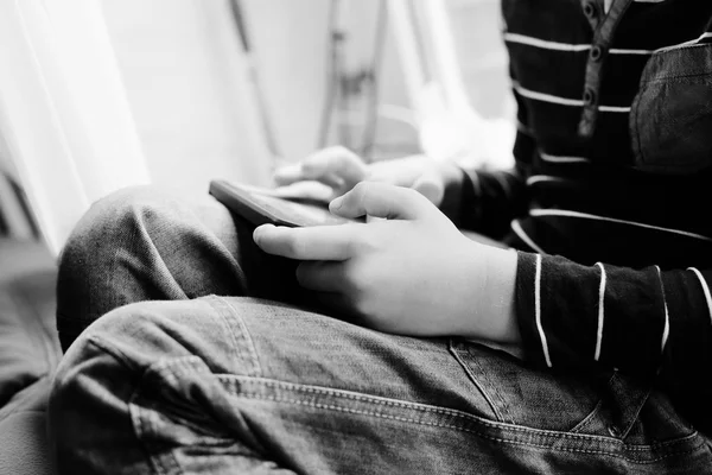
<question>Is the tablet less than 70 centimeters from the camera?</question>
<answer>yes</answer>
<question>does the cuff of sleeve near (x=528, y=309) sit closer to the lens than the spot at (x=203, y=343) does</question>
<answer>no</answer>
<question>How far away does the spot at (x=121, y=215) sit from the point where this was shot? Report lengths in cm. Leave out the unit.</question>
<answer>44.1</answer>
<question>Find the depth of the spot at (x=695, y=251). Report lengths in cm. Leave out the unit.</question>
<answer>50.2</answer>
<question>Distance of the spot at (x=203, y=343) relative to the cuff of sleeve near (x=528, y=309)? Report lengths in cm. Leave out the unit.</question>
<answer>18.4</answer>
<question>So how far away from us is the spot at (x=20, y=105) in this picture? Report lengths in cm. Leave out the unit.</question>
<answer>60.4</answer>
